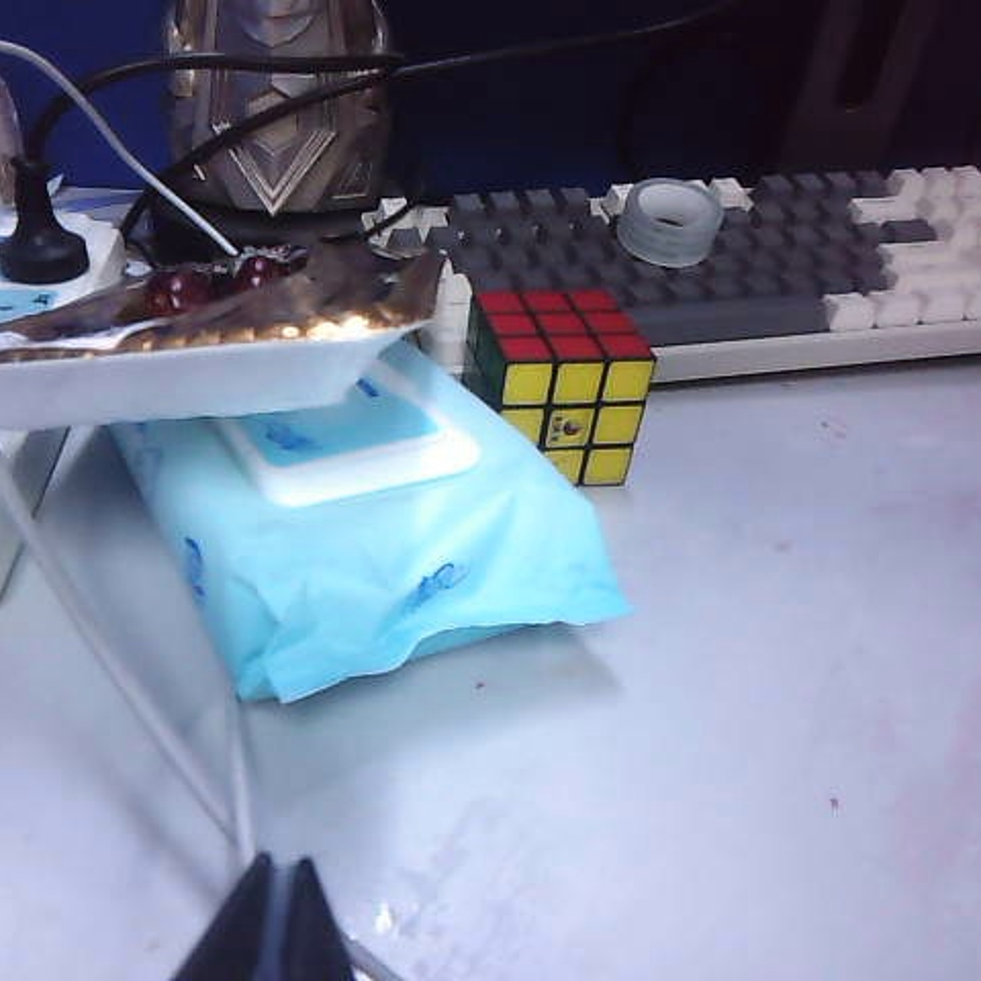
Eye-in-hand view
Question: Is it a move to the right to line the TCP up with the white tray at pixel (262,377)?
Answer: no

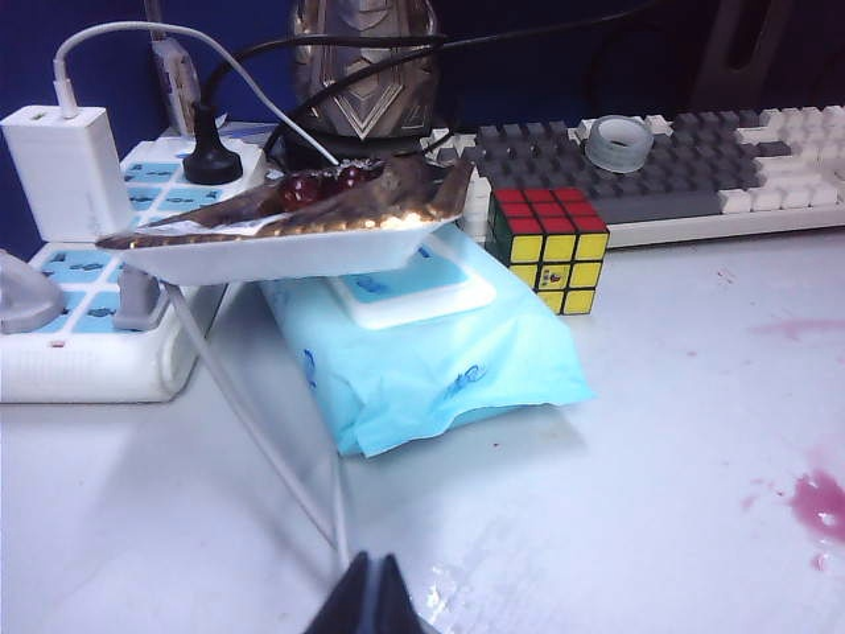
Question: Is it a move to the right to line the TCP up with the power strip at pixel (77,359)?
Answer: no

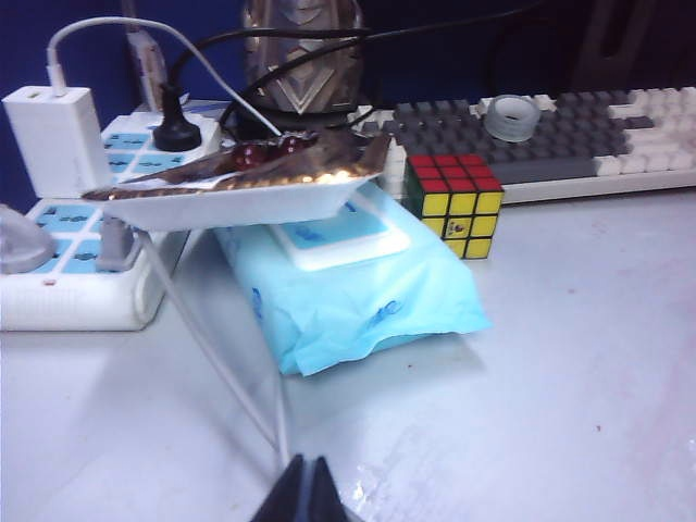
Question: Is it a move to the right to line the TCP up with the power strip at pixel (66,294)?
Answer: no

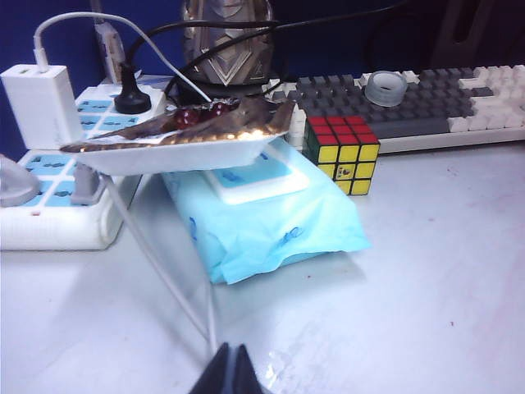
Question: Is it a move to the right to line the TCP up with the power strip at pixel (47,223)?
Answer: no

